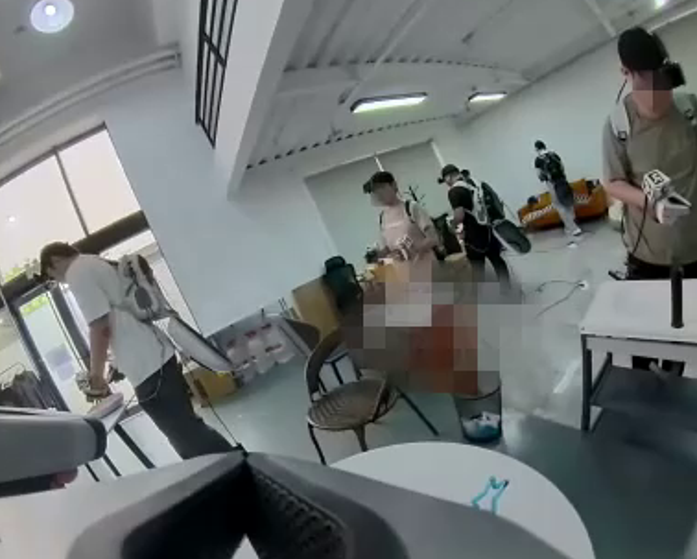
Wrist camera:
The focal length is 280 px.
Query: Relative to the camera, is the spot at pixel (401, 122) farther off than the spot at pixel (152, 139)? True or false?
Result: True.
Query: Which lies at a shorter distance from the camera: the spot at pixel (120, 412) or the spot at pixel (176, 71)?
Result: The spot at pixel (120, 412).
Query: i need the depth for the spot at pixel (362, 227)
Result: About 4.83 metres.
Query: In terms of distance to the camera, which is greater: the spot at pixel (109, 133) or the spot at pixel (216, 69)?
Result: The spot at pixel (109, 133).
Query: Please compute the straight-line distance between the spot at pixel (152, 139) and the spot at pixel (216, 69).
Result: About 1.76 metres.
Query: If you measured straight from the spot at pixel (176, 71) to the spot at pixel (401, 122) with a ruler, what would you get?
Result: About 4.02 metres.
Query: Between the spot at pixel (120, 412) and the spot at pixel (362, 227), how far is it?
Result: About 4.35 metres.
